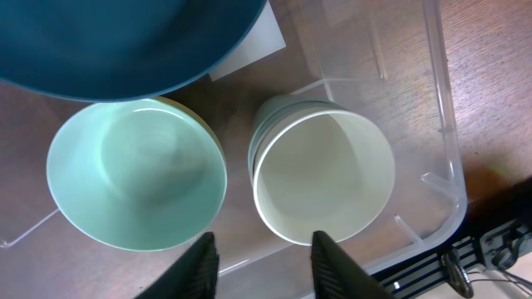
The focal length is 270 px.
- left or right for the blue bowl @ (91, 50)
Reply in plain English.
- Left, judging by the image.
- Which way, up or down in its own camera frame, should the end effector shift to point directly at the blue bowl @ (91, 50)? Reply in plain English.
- Nudge it up.
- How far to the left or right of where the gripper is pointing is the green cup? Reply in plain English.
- Maybe 4 in left.
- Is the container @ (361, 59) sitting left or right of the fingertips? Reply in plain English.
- Confirmed: right.
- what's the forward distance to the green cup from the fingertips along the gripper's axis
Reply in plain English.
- About 5 in along the axis.
